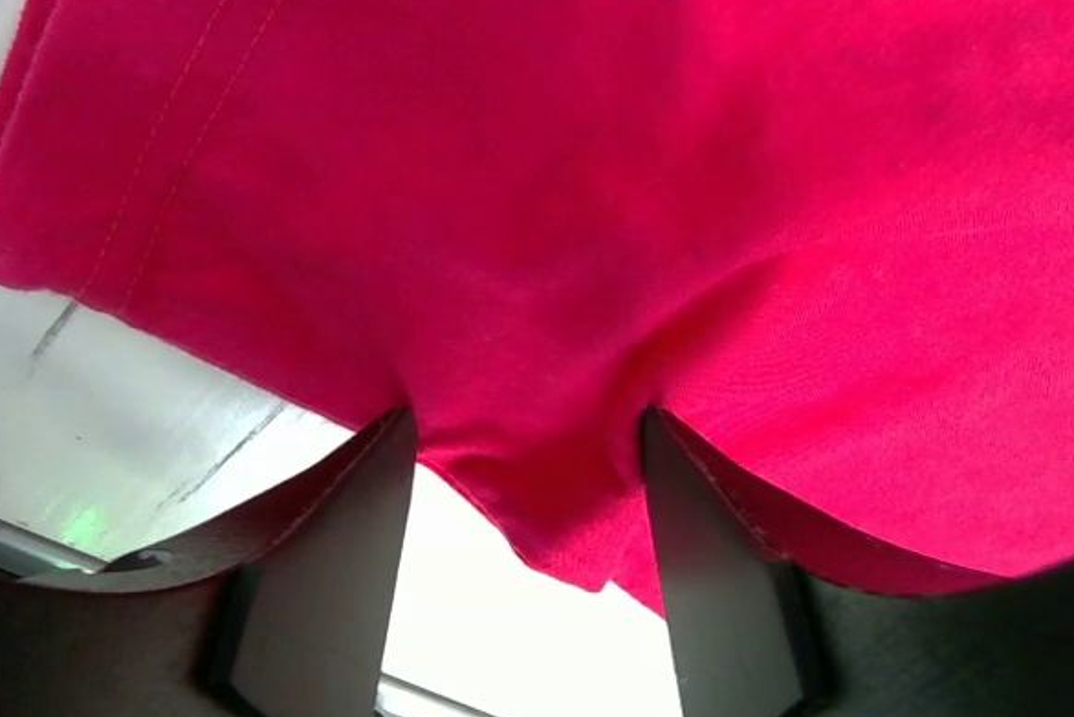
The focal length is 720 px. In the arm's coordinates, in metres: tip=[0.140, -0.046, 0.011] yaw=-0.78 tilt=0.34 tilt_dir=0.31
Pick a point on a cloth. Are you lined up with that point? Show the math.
Cloth: pixel (526, 167)
Where the gripper would land: (525, 422)
Gap right in the picture ≈ 0.001 m
Gap up in the picture ≈ 0.053 m
Picture right, in the arm's axes = (cos(yaw), sin(yaw)) = (cos(-0.78), sin(-0.78)) = (0.711, -0.703)
Picture up, in the arm's axes = (-sin(yaw), cos(yaw)) = (0.703, 0.711)
Move = gap right × picture right + gap up × picture up = 0.001 × (0.711, -0.703) + 0.053 × (0.703, 0.711) = (0.038, 0.037) m
Target = tip + move = (0.140, -0.046) + (0.038, 0.037) = (0.178, -0.009) m
Length of the move = √(0.038² + 0.037²) = 0.053 m
Lined up (within 0.02 m)? 0.053 ≥ 0.02, so no
